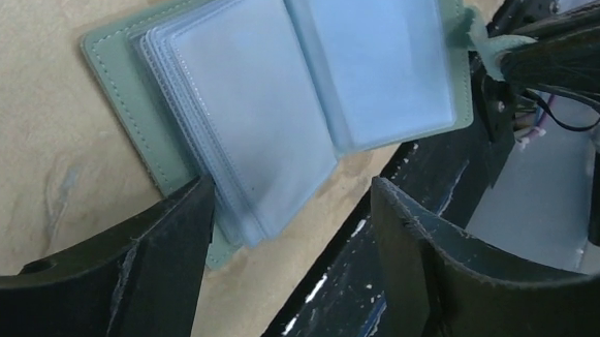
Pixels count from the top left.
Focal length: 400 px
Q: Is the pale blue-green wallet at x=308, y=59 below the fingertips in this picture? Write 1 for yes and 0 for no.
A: 0
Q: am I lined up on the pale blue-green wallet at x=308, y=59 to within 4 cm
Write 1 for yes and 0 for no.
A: 1
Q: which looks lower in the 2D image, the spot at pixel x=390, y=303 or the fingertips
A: the spot at pixel x=390, y=303
